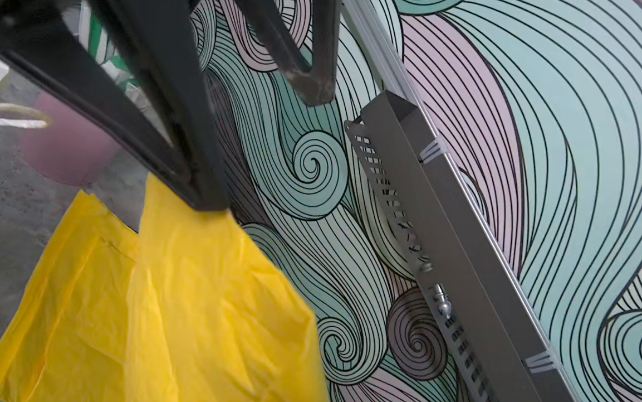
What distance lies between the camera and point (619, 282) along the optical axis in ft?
1.41

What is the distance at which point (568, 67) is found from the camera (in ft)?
1.51

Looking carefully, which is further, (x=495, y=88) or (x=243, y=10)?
(x=495, y=88)

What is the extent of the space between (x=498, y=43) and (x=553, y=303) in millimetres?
316

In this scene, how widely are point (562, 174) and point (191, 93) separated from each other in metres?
0.49

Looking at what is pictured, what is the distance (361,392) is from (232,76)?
607 millimetres

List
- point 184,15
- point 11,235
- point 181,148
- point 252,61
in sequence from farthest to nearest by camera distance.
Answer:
point 252,61, point 11,235, point 181,148, point 184,15

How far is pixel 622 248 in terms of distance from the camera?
0.43 meters

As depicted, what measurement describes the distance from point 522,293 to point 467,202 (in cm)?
12.5

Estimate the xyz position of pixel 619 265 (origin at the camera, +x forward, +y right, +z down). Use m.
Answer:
(0.431, 0.340, 0.070)

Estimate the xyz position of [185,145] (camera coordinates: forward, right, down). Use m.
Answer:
(0.103, -0.037, -0.014)

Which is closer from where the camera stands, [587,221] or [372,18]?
[587,221]

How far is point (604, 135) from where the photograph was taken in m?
0.44

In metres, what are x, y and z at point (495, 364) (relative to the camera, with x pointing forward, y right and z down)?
(0.358, 0.169, 0.149)

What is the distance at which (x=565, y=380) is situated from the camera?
0.43 metres

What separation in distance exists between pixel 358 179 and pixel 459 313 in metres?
0.29

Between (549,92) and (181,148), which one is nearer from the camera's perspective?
(181,148)

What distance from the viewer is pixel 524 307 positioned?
44.9cm

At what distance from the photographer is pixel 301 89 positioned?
17.0 cm

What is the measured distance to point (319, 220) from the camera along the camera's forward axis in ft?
2.17

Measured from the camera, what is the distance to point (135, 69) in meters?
0.09

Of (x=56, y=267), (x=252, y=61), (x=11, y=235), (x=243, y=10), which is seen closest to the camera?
(x=243, y=10)

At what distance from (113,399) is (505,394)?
1.311ft
